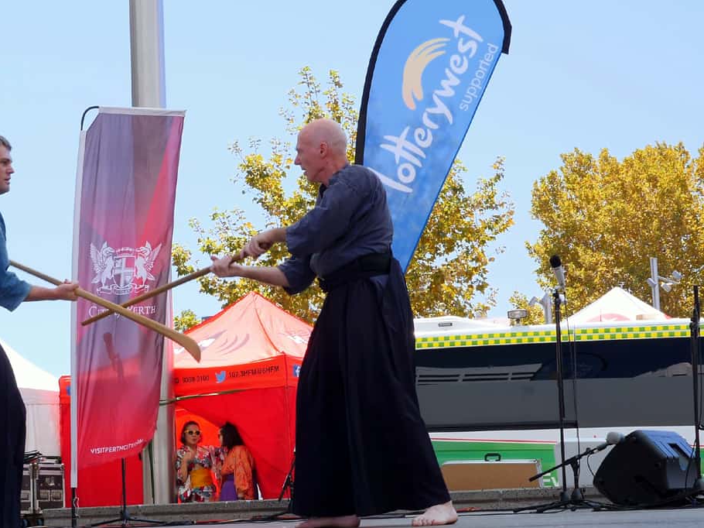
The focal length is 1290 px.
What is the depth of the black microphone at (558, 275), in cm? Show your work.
Edge pixels: (552, 255), (563, 291)
Actual span parallel to the image plane ≈ 33.5 cm
Span in pixels = √((563 − 552)² + (291 − 255)²) = 38 px
Depth = focal length × actual span ÷ span in pixels = 1290 × 33.5 ÷ 38 = 1137.2 cm
